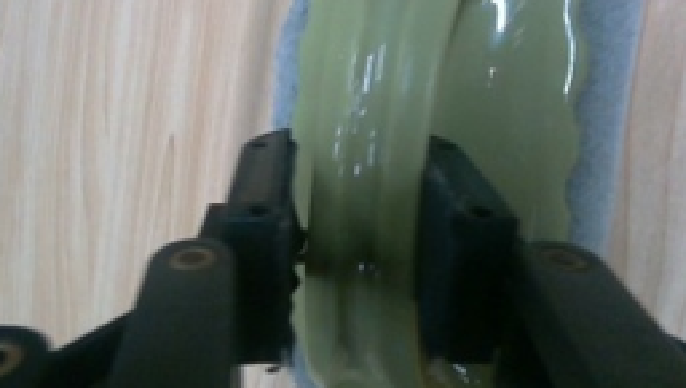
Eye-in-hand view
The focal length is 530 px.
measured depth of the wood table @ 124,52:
23.7 cm
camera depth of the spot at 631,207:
14.1 cm
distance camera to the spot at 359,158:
9.4 cm
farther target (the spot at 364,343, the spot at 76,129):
the spot at 76,129
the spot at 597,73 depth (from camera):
13.4 cm
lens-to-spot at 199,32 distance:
21.1 cm
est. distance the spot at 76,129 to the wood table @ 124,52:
5.5 cm
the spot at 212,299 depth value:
6.5 cm
